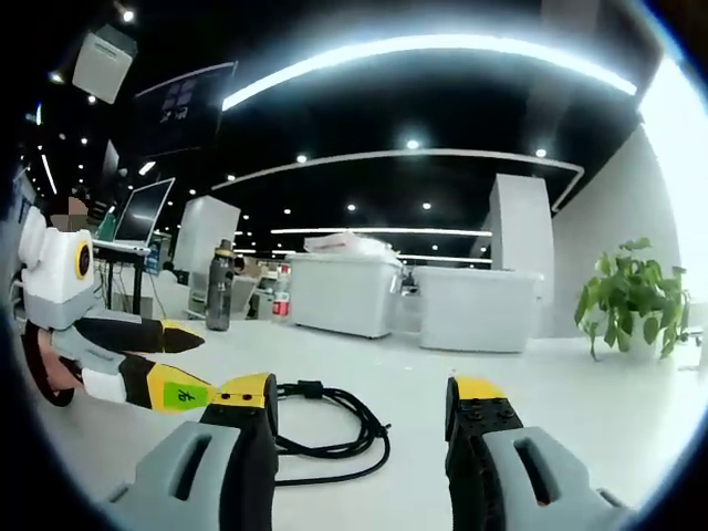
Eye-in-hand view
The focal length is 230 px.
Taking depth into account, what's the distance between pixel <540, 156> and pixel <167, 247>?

about 739 cm

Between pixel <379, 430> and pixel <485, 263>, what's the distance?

about 544 cm

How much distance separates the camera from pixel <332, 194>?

about 442 cm

